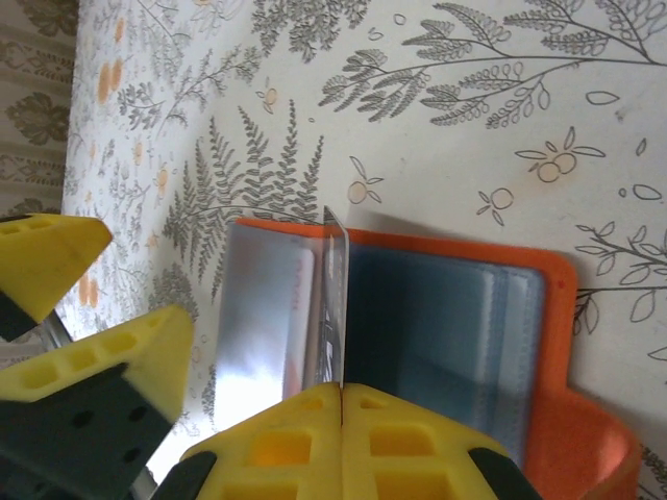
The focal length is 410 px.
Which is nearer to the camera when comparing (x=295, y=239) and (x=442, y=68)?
(x=442, y=68)

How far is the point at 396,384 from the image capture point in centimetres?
12.0

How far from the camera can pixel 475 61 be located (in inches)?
4.44

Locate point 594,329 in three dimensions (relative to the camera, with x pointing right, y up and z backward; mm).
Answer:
(58, -18, -90)

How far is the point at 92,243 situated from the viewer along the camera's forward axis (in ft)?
0.726

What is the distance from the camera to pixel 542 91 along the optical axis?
0.100 meters

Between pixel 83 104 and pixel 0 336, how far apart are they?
13.04 inches

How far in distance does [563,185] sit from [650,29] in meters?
0.035

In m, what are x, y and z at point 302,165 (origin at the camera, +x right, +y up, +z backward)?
(-0.014, 0.034, -0.166)

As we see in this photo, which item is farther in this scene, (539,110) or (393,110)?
(393,110)

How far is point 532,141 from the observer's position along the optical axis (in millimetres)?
101

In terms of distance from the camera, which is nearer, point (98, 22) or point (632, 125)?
point (632, 125)

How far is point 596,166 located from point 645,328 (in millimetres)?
36

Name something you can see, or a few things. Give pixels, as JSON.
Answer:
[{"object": "thin sheet", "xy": [334, 293]}]

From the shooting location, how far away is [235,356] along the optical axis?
0.626 feet

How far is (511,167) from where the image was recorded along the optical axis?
10.5 cm

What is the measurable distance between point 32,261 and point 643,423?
9.89 inches

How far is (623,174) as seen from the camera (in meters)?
0.087
